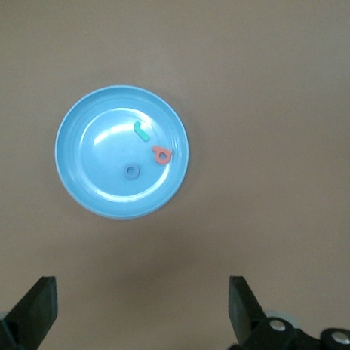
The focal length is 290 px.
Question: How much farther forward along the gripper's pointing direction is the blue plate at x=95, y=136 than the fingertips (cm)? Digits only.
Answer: 29.7

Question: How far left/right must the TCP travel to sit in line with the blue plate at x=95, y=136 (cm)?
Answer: left: 9.2

